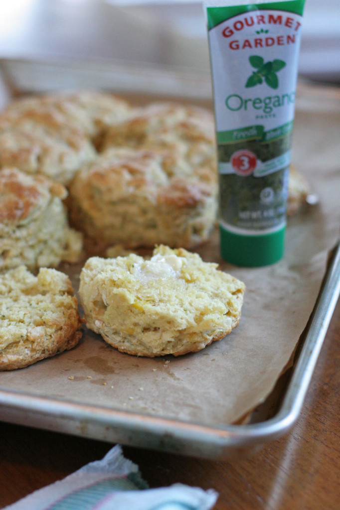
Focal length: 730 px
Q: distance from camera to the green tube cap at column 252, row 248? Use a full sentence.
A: The depth of the green tube cap at column 252, row 248 is 39.2 cm.
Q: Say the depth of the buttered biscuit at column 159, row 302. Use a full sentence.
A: The buttered biscuit at column 159, row 302 is at a depth of 32.4 cm.
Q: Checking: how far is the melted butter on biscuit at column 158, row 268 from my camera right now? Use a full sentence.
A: The melted butter on biscuit at column 158, row 268 sits 34.2 cm from the camera.
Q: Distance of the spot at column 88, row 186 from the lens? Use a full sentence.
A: The distance between the camera and the spot at column 88, row 186 comes out to 42.0 cm.
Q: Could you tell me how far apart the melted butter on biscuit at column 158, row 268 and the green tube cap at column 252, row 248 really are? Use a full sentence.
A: distance from the melted butter on biscuit at column 158, row 268 to the green tube cap at column 252, row 248 is roughly 7.1 cm
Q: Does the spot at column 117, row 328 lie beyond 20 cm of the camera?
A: yes
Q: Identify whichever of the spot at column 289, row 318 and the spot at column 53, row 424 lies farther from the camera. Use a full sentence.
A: Comparing how far the spot at column 289, row 318 and the spot at column 53, row 424 are from the camera, the farther is the spot at column 289, row 318.
